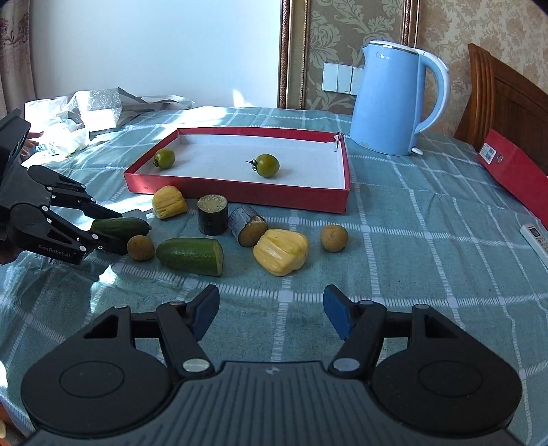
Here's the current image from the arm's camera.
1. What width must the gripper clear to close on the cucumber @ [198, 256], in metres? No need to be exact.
That'd be about 0.03 metres.
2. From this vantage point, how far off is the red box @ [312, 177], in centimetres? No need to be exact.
37 centimetres, roughly.
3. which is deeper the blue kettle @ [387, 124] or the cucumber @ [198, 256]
The blue kettle is further away.
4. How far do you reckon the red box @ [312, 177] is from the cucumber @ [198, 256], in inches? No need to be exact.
About 9 inches.
